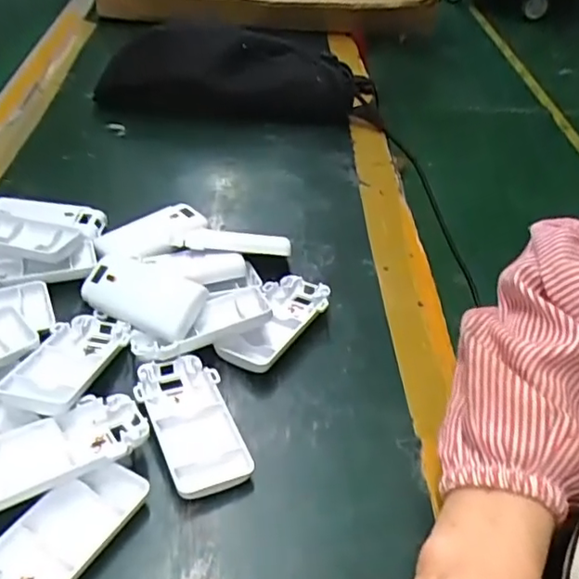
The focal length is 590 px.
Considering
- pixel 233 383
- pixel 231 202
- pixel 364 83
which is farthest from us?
pixel 364 83

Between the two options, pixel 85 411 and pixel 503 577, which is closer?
pixel 503 577

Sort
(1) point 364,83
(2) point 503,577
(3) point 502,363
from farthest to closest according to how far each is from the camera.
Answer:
(1) point 364,83
(3) point 502,363
(2) point 503,577

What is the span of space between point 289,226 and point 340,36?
583 millimetres

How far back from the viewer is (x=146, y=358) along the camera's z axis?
0.38 metres

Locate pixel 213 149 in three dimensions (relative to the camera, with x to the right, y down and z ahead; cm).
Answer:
(-8.0, -14.7, 62.7)

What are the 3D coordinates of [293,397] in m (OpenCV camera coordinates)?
(0.003, 0.071, 0.388)

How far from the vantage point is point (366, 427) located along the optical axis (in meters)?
0.37

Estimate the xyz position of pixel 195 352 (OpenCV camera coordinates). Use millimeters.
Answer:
(-62, 41, 390)

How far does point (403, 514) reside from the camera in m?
0.33

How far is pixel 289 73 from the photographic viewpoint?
67.7 centimetres

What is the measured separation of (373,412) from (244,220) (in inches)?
8.71

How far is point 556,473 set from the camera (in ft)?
0.91

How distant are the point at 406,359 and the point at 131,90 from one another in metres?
0.45

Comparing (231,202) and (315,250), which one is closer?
(315,250)

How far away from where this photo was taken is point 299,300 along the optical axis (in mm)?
453

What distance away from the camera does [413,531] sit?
32.5 centimetres

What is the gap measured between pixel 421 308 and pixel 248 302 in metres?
0.14

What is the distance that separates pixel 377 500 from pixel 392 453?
34 mm

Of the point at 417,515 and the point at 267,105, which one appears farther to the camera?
the point at 267,105

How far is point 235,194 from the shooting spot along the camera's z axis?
57.2cm

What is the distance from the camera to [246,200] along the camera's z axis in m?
0.56

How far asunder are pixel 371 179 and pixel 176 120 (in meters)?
0.23
